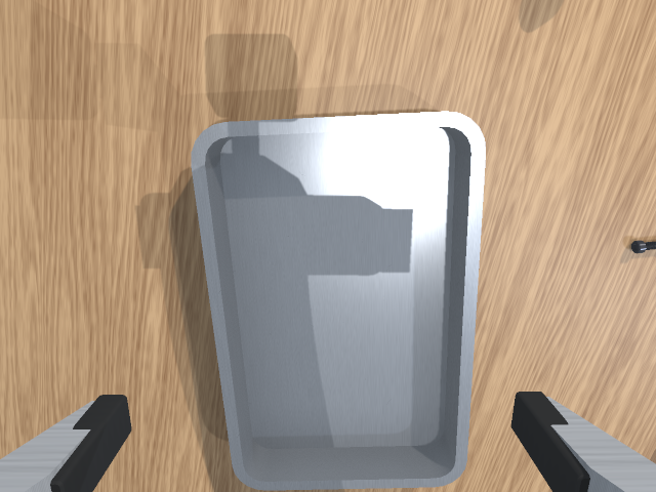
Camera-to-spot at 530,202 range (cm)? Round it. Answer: 24 centimeters
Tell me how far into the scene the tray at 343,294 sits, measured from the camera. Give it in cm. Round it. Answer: 26 centimeters
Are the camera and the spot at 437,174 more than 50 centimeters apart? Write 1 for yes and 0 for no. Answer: 0
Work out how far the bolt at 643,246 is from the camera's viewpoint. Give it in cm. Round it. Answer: 24 centimeters
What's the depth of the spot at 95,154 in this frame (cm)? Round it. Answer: 24 centimeters
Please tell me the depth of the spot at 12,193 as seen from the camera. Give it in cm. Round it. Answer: 25 centimeters
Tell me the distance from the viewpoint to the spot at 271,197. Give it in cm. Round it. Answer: 24 centimeters
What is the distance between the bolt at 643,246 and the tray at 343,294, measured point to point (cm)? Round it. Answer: 18 centimeters
